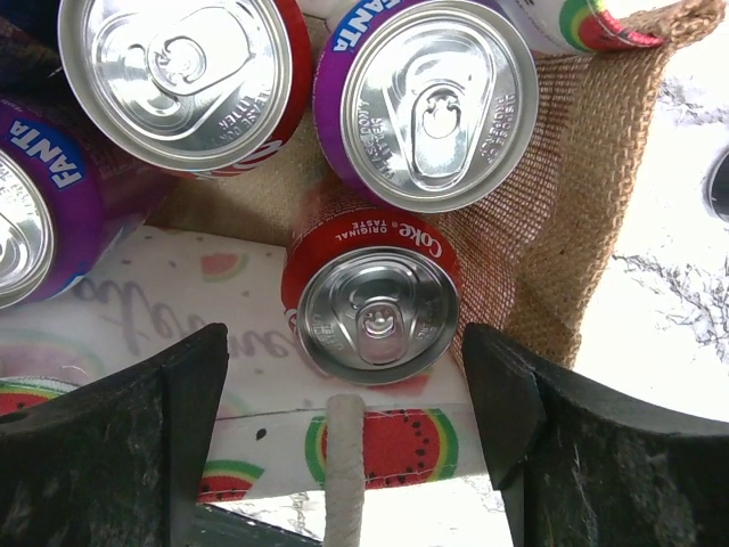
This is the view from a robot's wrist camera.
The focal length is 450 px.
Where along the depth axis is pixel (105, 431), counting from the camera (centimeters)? Roughly 7.7 centimeters.
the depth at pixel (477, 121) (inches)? Its depth is about 4.7 inches.
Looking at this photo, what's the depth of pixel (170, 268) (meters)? 0.206 meters, roughly.
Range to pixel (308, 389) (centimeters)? About 16.3 centimeters.
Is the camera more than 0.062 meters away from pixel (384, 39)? Yes
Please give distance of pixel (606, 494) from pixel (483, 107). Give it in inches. Close to 3.6 inches.
